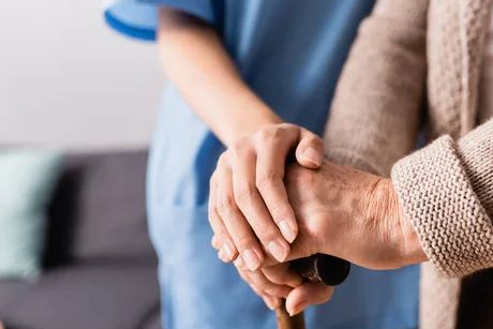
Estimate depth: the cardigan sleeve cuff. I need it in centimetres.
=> 78.2
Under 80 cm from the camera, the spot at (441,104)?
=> No
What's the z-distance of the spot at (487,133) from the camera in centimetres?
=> 80.3
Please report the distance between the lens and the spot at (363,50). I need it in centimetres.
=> 103.4
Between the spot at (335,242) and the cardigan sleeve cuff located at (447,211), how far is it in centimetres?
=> 10.7
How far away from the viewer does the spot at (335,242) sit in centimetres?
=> 83.1
